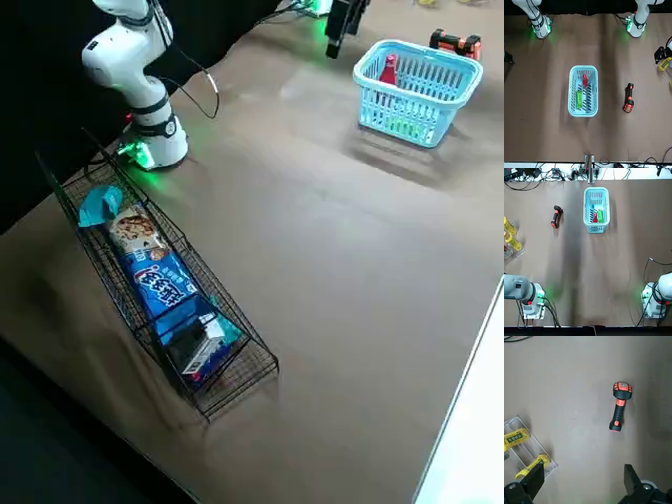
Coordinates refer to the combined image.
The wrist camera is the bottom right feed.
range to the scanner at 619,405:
505 mm.
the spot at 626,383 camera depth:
561 mm.
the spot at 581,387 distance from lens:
591 mm.
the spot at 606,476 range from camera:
640 mm.
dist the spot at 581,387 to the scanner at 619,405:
193 mm.
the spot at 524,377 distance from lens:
620 mm.
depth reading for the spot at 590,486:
660 mm.
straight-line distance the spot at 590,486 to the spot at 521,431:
420 mm.
